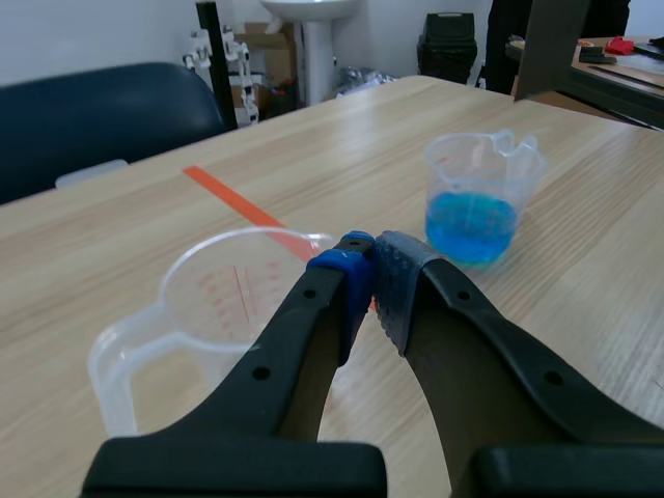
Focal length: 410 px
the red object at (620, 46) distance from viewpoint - 91.8 cm.
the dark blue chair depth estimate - 58.6 cm.
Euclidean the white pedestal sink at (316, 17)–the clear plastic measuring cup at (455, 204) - 232.6 cm.
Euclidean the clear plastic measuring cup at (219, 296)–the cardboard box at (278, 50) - 251.1 cm.
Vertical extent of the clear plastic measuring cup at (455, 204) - 8.2 cm.
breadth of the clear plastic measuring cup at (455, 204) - 8.0 cm.
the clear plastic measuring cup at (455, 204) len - 11.3 cm.
